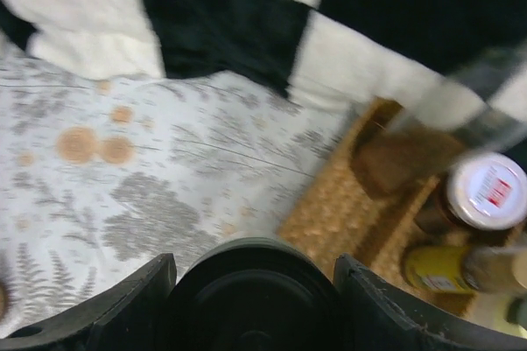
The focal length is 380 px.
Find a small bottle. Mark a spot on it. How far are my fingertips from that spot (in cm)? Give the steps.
Where the fingertips would meet: at (254, 261), depth ≈ 14.9 cm
Small bottle: at (442, 269), depth ≈ 31.0 cm
Ahead = object depth - fingertip depth = 31.0 - 14.9 = 16.1 cm
Right of the fingertips ≈ 15.4 cm
Down from the fingertips ≈ 2.7 cm
Straight-line distance = sqrt(ahead^2 + right^2 + down^2) = sqrt(16.1^2 + 15.4^2 + 2.7^2) = 22.4 cm
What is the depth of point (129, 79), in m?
0.40
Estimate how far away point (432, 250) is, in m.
0.34
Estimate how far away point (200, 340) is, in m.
0.11
